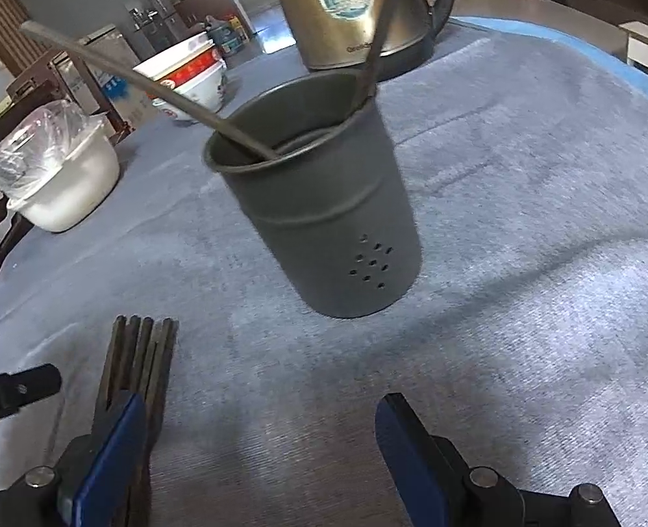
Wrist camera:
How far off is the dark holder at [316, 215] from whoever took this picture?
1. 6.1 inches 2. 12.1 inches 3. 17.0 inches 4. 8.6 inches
1. 6.1 inches
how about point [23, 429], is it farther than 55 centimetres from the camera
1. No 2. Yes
1. No
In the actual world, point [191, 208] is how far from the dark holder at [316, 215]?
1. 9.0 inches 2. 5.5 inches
1. 9.0 inches
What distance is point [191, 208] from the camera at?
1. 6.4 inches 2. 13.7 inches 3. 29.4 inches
2. 13.7 inches
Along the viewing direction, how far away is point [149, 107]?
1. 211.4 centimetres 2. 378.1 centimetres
1. 211.4 centimetres
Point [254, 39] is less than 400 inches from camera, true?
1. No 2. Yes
2. Yes
